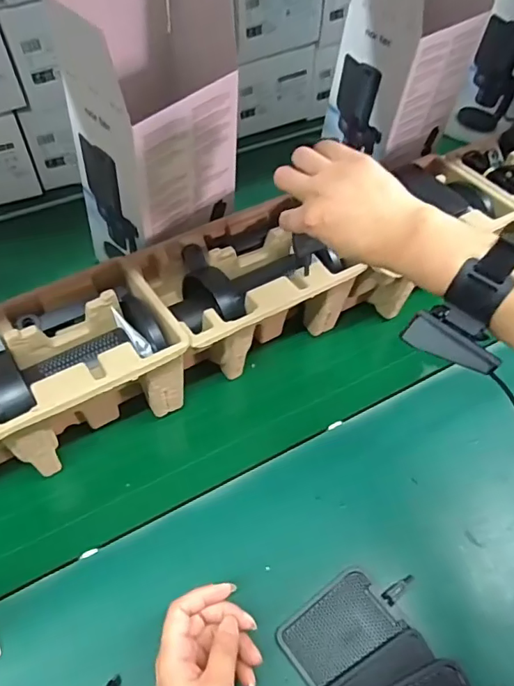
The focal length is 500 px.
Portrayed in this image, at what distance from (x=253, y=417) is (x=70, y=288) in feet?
0.817

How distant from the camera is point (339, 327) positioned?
0.642 meters

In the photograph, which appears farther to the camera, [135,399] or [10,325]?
[135,399]

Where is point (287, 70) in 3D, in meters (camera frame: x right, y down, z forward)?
(0.046, -0.430, 0.857)

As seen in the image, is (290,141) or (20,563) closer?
(20,563)

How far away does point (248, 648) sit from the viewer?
359 millimetres

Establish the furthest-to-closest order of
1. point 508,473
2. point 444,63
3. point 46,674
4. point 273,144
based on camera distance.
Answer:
point 273,144 → point 444,63 → point 508,473 → point 46,674

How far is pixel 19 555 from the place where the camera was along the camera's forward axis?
0.465 metres

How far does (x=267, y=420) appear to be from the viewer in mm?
596

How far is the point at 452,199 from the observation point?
65.1 centimetres

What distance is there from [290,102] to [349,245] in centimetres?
59.3

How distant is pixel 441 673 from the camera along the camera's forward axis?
1.230 ft

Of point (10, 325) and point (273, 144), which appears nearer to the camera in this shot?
point (10, 325)

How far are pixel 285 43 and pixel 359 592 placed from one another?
0.782 meters

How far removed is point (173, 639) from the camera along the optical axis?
13.28 inches

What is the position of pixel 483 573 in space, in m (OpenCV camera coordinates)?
(0.208, 0.215, 0.455)

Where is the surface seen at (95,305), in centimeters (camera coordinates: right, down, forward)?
(-15.8, -3.4, 48.7)

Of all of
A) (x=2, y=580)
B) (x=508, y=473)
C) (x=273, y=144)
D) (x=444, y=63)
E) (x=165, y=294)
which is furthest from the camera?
(x=273, y=144)

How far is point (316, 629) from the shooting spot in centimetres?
40.1

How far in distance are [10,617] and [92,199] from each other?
0.444 m

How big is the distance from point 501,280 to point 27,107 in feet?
2.010

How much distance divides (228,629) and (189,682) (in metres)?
0.050

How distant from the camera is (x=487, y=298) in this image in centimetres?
35.6
